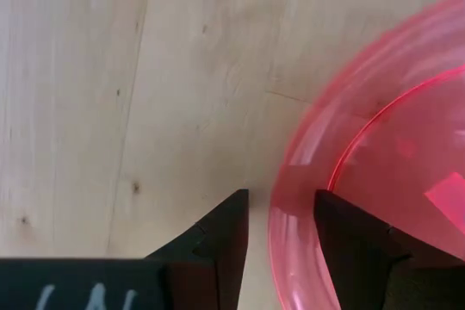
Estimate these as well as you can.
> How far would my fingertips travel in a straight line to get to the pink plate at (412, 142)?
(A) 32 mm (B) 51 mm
B
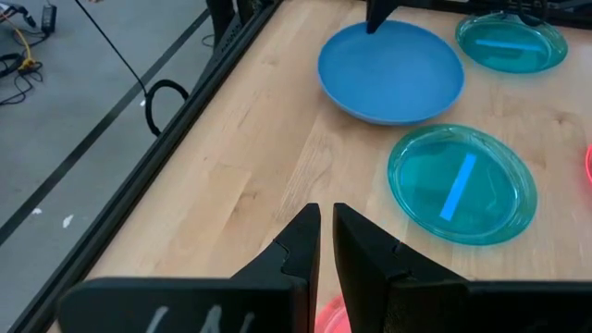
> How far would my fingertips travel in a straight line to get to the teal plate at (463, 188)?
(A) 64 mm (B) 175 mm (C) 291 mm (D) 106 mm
C
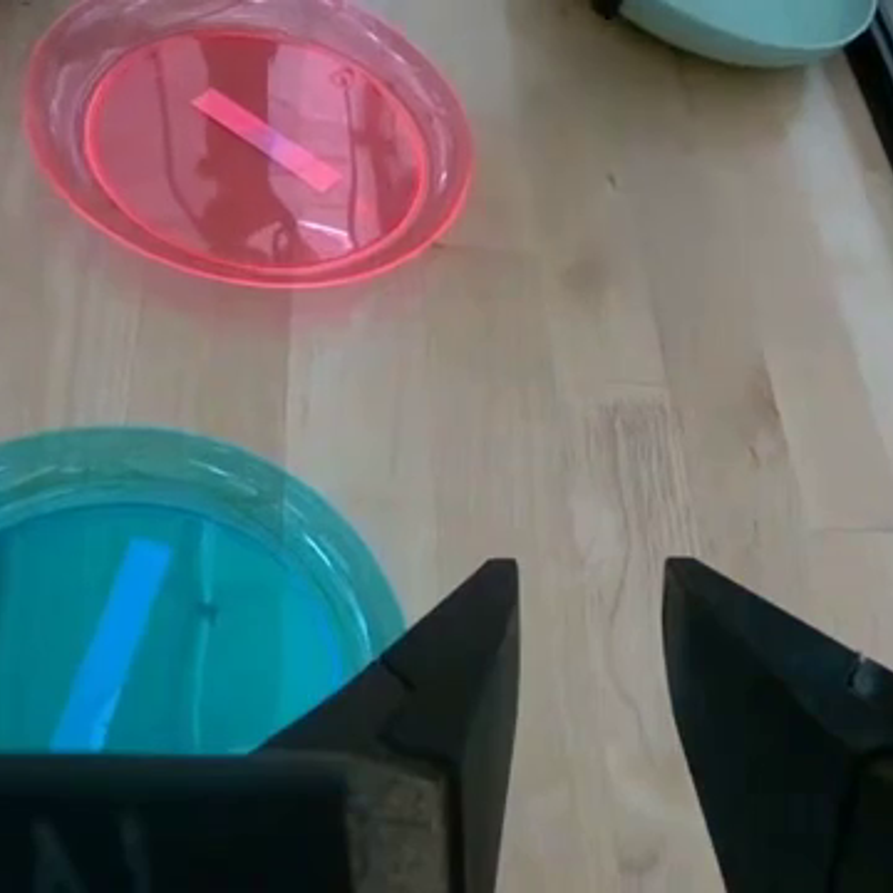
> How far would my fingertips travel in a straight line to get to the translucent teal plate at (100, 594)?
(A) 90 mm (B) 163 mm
B
